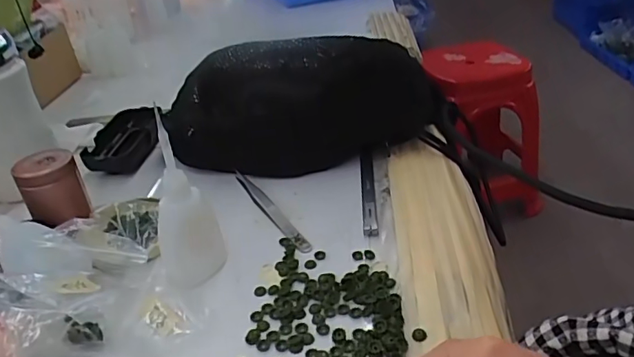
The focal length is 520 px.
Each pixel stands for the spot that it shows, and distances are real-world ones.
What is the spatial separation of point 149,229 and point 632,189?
205.6cm

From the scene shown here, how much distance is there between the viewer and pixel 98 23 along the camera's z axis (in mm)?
818

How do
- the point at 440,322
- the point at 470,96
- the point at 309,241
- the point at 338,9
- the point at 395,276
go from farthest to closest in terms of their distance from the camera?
the point at 470,96
the point at 338,9
the point at 309,241
the point at 395,276
the point at 440,322

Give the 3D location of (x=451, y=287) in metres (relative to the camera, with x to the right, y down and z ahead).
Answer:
(0.086, 0.069, 0.331)

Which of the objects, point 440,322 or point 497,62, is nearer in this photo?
point 440,322

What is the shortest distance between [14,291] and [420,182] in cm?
30.2

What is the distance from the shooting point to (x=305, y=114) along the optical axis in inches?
18.10

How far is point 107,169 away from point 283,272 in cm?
23.1

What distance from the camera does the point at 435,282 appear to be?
335 millimetres

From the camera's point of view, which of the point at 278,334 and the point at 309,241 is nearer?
the point at 278,334

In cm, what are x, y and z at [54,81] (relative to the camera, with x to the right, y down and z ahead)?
(-39.7, -14.6, 78.5)

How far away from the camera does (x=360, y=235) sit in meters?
0.389

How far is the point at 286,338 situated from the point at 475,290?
0.404 ft

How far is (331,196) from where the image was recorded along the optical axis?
17.36 inches

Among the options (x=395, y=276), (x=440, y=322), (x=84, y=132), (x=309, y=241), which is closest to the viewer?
(x=440, y=322)

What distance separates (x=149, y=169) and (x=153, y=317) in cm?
21.7

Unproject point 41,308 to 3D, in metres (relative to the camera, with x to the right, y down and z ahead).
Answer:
(-0.154, 0.072, 0.290)

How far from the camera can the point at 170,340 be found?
12.34 inches

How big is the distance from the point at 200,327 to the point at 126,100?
1.934ft

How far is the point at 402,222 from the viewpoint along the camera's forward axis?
392 mm

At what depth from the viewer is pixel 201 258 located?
0.354 metres

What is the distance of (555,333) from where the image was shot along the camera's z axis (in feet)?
0.813

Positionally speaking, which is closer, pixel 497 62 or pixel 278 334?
pixel 278 334
